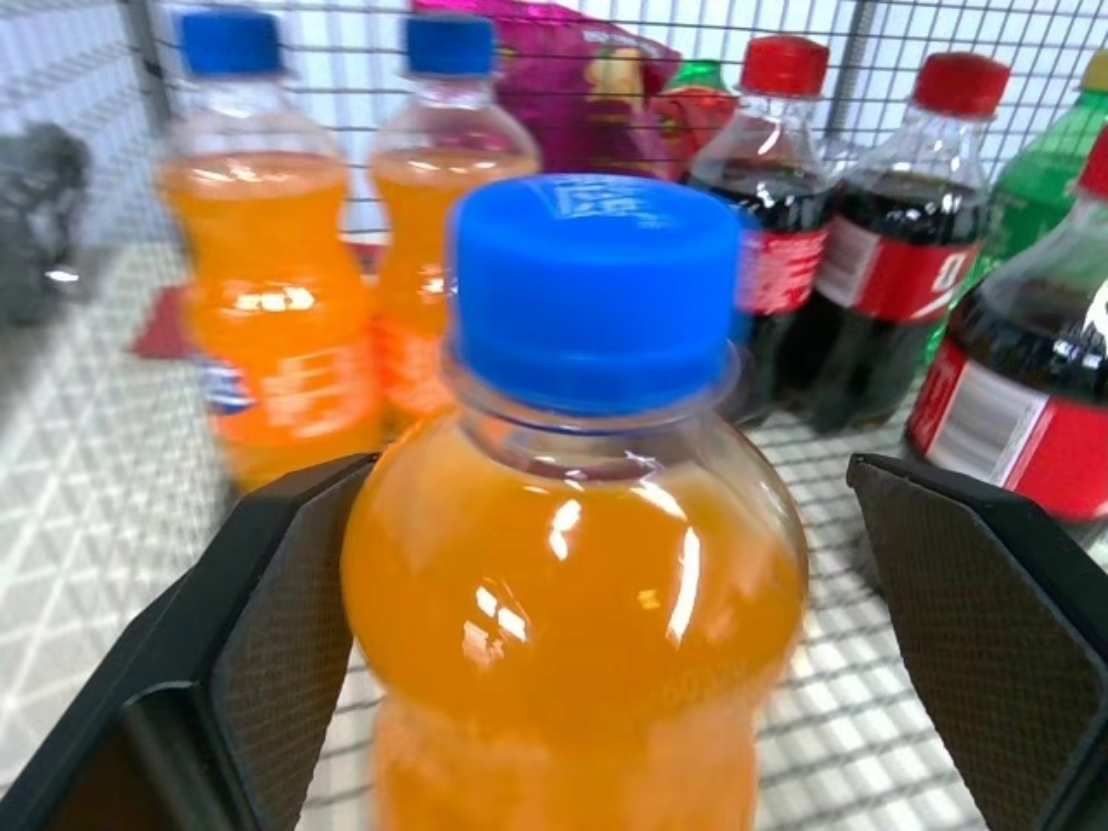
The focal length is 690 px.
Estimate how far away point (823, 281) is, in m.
0.291
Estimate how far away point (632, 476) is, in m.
0.071
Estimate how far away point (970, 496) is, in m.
0.076
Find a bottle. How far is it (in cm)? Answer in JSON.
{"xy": [573, 573], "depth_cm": 7.0}
